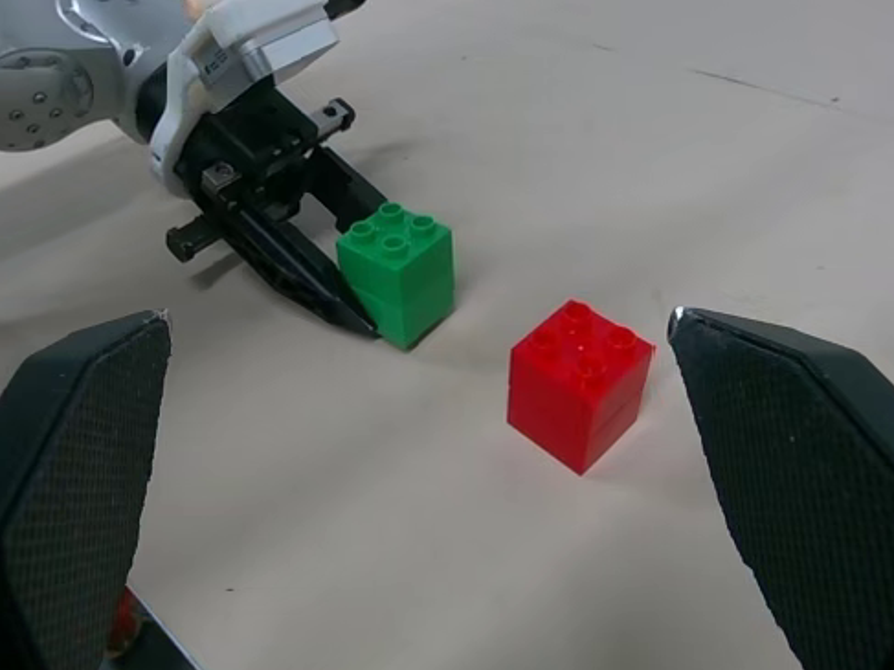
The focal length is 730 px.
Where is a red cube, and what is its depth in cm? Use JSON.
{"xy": [577, 380], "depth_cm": 21.0}
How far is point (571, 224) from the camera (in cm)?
31.3
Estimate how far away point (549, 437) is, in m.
0.226
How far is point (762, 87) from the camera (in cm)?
38.7
